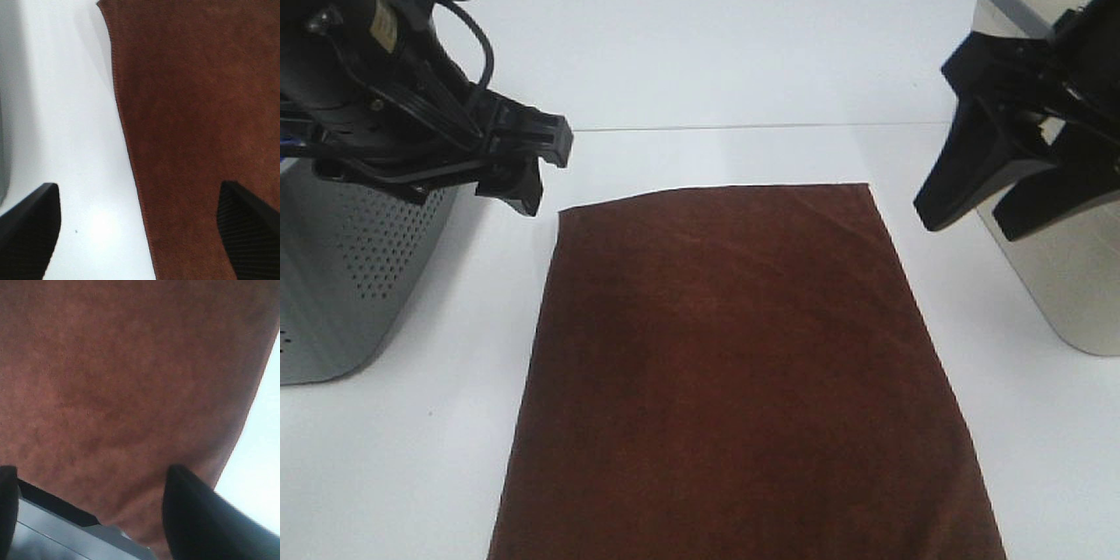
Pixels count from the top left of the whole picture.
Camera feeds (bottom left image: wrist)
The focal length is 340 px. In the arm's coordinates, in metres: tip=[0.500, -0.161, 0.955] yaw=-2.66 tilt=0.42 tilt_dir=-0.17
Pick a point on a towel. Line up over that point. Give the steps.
Towel: at (104, 365)
Spot straight below the gripper: (155, 418)
Offset right in the image ≈ -0.044 m
Offset up in the image ≈ 0.042 m
Image right, in the arm's axes = (cos(yaw), sin(yaw)) = (cos(-2.66), sin(-2.66)) = (-0.886, -0.463)
Image up, in the arm's axes = (-sin(yaw), cos(yaw)) = (0.463, -0.886)
Move = offset right × image right + offset up × image up = -0.044 × (-0.886, -0.463) + 0.042 × (0.463, -0.886) = (0.058, -0.017) m
Goal = tip + move = (0.500, -0.161) + (0.058, -0.017) = (0.558, -0.178) m
Length of the move = √(0.058² + (-0.017)²) = 0.060 m
Lined up to begin with (within 0.02 m)? 0.060 ≥ 0.02, so no
